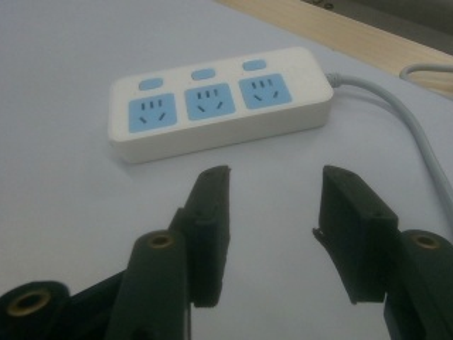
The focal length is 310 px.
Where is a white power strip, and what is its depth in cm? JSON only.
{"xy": [200, 106], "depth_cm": 22.7}
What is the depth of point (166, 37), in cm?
33.4
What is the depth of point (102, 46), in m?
0.328
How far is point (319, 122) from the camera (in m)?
0.245
